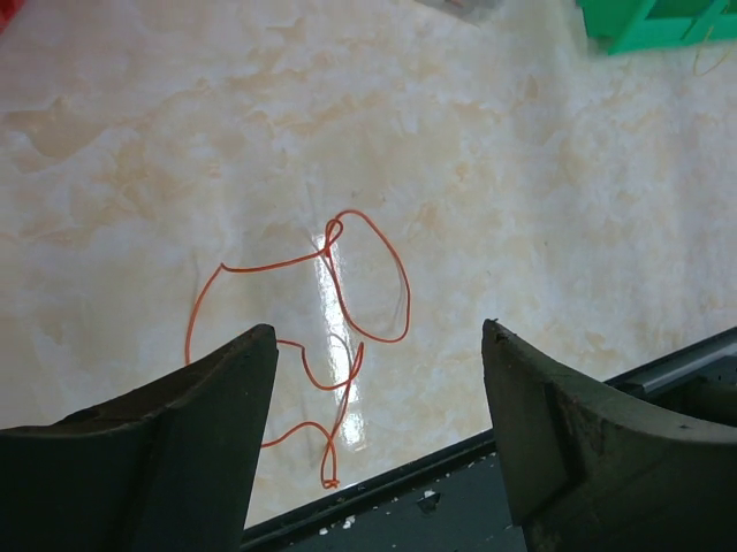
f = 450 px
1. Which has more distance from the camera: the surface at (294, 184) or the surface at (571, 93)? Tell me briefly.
The surface at (571, 93), by depth.
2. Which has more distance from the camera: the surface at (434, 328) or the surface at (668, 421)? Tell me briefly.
The surface at (434, 328), by depth.
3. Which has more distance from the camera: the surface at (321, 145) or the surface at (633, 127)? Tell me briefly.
The surface at (633, 127), by depth.
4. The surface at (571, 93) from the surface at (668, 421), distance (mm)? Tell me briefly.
approx 414 millimetres
